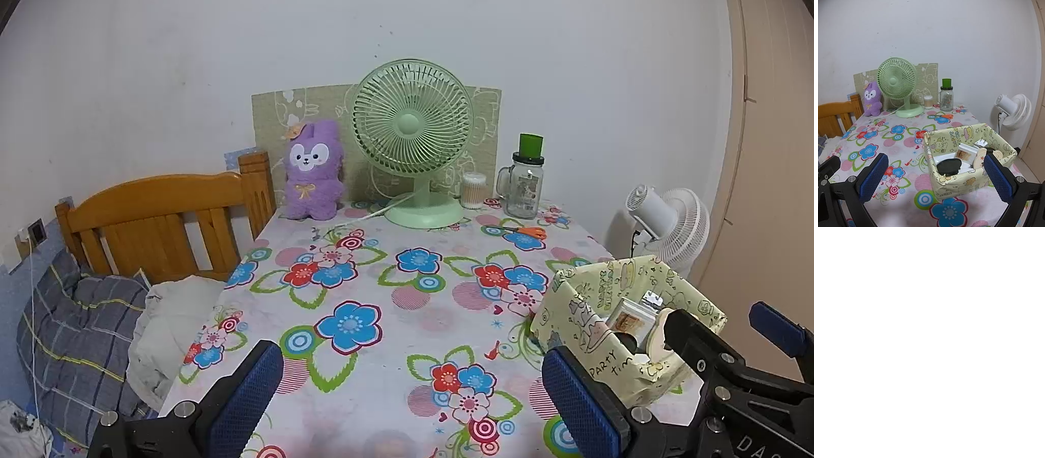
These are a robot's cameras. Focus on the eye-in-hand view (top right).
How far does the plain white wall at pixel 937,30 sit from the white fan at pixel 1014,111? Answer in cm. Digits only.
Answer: 74.2
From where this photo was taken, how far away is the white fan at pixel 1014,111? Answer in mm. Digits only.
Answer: 644
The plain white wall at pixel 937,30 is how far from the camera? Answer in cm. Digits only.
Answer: 60.0
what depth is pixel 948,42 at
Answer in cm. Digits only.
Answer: 63.8
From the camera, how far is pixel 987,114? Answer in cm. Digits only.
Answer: 87.1
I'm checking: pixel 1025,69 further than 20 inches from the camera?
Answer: Yes
